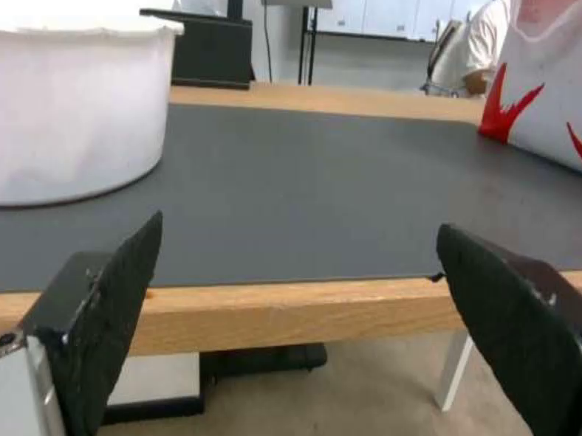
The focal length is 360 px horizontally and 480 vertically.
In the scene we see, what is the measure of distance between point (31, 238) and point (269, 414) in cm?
97.7

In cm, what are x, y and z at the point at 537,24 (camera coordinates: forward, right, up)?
(47.2, 30.9, 18.2)

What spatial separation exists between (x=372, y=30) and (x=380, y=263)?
277.9cm

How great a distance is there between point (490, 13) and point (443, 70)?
306 millimetres

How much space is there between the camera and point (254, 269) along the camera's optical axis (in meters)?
0.244

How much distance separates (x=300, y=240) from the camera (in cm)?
27.7

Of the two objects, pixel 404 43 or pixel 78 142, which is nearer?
pixel 78 142

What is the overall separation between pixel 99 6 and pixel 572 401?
849 millimetres

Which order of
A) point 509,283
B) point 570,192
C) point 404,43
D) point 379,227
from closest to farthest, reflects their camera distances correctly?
point 509,283 < point 379,227 < point 570,192 < point 404,43

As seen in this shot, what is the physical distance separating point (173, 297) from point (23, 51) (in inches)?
6.16

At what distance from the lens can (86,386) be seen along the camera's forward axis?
0.271 ft

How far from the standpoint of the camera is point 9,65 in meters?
0.225

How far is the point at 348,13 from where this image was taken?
2690 millimetres

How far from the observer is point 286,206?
1.045 ft

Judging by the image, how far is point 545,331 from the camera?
87 mm

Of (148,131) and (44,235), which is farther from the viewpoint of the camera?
(148,131)

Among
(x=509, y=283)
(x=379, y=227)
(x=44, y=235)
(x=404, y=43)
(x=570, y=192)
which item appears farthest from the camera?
(x=404, y=43)

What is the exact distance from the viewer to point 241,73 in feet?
2.305

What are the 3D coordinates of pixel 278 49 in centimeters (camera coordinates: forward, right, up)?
(287.0, -10.5, 99.4)

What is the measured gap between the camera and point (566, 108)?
45.4 cm

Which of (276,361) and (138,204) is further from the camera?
(276,361)

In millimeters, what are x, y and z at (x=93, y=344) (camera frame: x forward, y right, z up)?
(85, -49, -23)

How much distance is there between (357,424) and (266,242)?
0.995 m
